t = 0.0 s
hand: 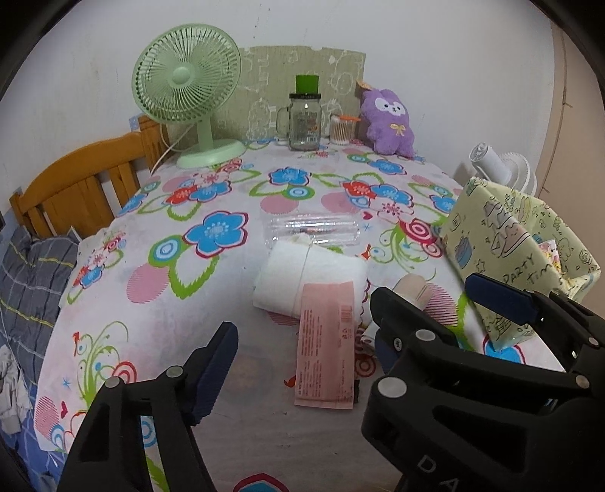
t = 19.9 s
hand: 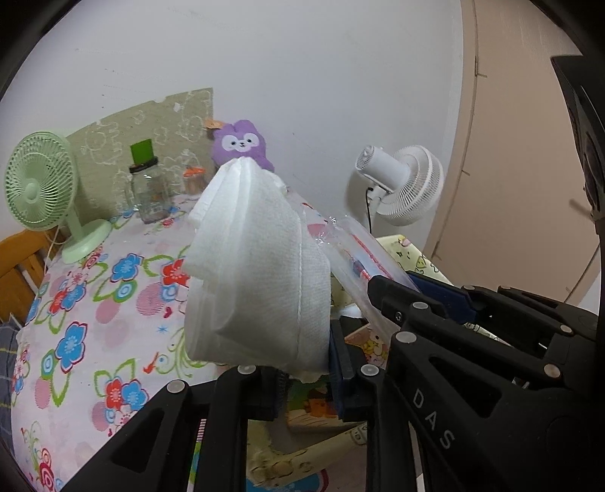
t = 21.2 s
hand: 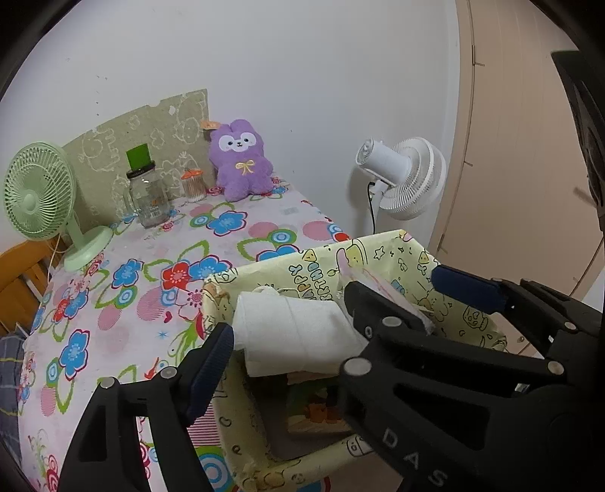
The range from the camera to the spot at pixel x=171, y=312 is 10.5 in.
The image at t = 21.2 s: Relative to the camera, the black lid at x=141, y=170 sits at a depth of 14.3 in.
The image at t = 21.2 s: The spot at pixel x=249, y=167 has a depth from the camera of 18.9 in.
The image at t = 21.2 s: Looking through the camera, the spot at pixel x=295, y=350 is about 5.2 in away.
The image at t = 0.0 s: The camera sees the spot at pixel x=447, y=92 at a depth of 19.7 in.
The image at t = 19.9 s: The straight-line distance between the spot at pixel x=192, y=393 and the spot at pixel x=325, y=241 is 5.2 in.
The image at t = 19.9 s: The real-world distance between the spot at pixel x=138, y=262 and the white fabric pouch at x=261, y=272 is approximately 15.5 in.
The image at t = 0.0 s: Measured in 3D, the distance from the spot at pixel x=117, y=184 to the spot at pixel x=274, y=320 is 28.5 in.
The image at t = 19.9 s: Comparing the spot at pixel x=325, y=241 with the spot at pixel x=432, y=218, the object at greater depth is the spot at pixel x=432, y=218.
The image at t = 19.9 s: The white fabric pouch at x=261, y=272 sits 2.5 in from the camera.
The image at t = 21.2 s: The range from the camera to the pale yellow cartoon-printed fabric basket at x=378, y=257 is 8.6 in.
